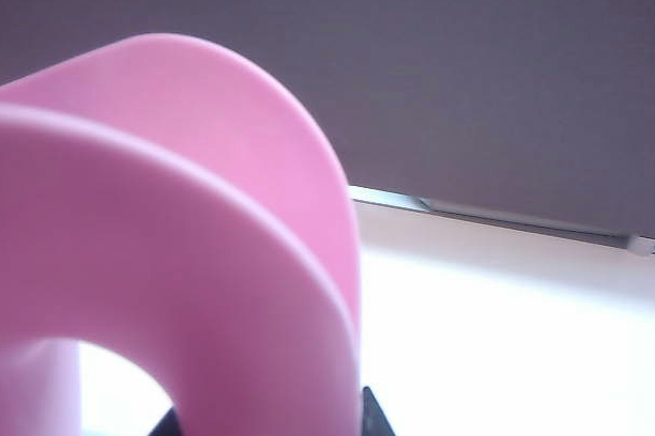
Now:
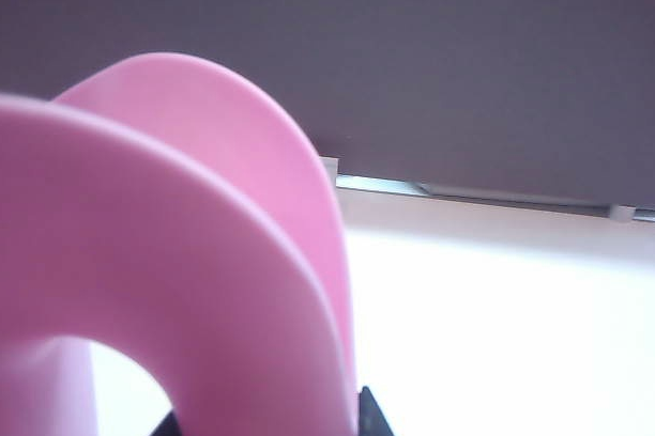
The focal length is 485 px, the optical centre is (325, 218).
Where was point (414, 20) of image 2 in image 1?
[421, 21]
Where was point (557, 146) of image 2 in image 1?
[572, 168]
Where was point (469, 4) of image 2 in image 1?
[482, 6]
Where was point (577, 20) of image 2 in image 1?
[601, 30]
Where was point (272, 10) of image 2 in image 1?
[270, 2]
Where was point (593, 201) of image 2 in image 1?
[610, 230]
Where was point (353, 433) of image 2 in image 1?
moved
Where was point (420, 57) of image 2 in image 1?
[425, 61]
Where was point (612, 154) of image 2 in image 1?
[634, 180]
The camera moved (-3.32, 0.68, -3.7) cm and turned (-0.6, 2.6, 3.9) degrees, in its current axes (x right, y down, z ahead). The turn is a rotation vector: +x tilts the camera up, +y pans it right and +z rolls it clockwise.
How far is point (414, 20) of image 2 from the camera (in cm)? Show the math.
Match in image 1: (421, 21)
Lens distortion: small
Corrected for the turn = (421, 21) rotated by (0.6, -2.6, -3.9) degrees = (385, 11)
Shift in x = 385 − 414 = -29 px
Pixels from centre = 385 − 325 = 60 px
Depth = (focal length × move right − pixels from centre × move ahead) ÷ shift = (485 × (-3.32) − 60 × (-3.7)) ÷ (-29) = (-1610.2 − (-222)) ÷ (-29) = -1388.2 ÷ (-29) = 47.9 cm
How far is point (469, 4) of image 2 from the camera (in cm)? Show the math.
Match in image 1: (482, 6)
Lens distortion: small
Corrected for the turn = (482, 6) rotated by (0.6, -2.6, -3.9) degrees = (444, -7)
Shift in x = 444 − 469 = -25 px
Pixels from centre = 444 − 325 = 119 px
Depth = (focal length × move right − pixels from centre × move ahead) ÷ shift = (485 × (-3.32) − 119 × (-3.7)) ÷ (-25) = (-1610.2 − (-440.3)) ÷ (-25) = -1169.9 ÷ (-25) = 46.8 cm
